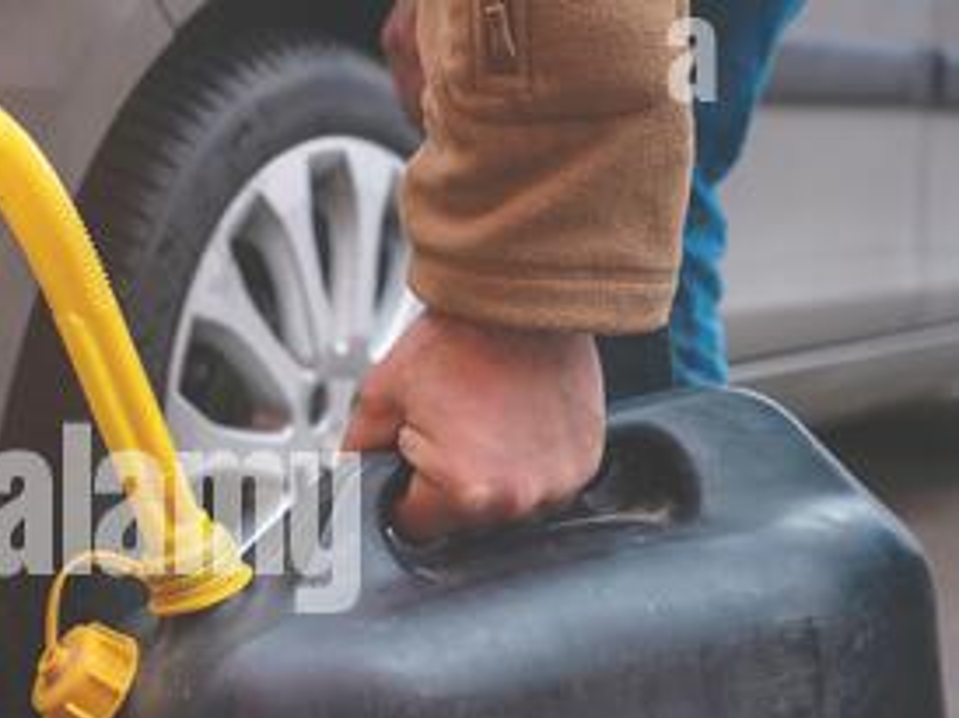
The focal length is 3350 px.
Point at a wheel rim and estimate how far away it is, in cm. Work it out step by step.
Pixel: (288, 323)
Edges: (222, 516), (355, 138)
Apparent size = √((355 - 222)² + (516 - 138)²) = 401 px
Physical size ≈ 28.6 cm
Distance from the camera = focal length · physical size / apparent size = 3350 · 28.6 / 401 = 238.9 cm
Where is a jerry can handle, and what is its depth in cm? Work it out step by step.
Pixel: (600, 509)
Edges: (383, 530), (694, 478)
Apparent size = √((694 - 383)² + (530 - 478)²) = 315 px
Physical size ≈ 14.8 cm
Distance from the camera = focal length · physical size / apparent size = 3350 · 14.8 / 315 = 157.4 cm
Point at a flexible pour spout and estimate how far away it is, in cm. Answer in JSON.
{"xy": [106, 390], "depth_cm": 146.3}
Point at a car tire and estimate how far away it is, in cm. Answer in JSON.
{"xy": [152, 281], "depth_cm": 218.0}
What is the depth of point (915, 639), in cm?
153.8
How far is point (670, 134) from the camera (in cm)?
147.3
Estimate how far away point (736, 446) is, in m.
1.575
